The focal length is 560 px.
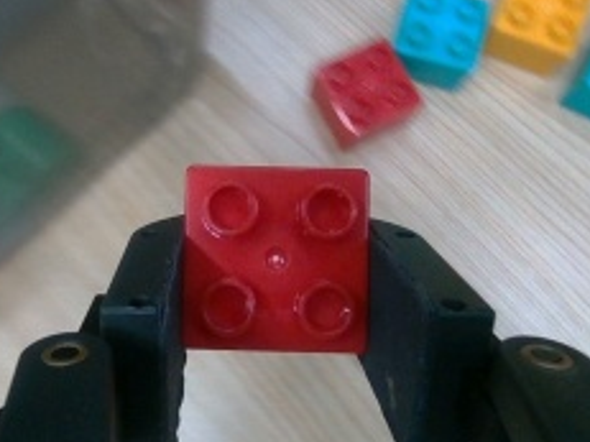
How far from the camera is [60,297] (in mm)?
208

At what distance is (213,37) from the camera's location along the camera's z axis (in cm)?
23.8

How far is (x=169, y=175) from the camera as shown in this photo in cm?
22.3

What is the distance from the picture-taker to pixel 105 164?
22.0 centimetres

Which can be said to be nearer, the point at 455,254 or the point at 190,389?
the point at 190,389

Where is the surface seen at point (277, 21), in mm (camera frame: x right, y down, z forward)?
(-9, -86, 243)

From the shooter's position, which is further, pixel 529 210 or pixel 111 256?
pixel 529 210

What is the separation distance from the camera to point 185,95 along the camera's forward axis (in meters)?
0.231

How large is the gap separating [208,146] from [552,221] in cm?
14.0

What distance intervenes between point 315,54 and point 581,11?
0.102 metres

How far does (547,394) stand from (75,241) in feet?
0.618

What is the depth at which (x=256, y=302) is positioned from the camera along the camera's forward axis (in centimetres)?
9.3

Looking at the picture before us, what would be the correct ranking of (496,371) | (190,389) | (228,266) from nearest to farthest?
(496,371), (228,266), (190,389)

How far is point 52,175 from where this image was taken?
0.193m

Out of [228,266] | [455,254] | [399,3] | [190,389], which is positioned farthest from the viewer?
[399,3]

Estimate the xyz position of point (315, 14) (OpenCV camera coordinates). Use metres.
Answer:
(0.008, -0.089, 0.245)

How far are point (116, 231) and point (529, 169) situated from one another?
168 mm

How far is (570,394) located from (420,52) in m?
0.181

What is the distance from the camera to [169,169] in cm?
22.3

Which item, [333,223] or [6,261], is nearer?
[333,223]

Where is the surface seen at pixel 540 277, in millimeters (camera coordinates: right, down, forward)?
(93, 22, 228)

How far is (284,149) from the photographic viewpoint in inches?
9.06

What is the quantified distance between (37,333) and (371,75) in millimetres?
163
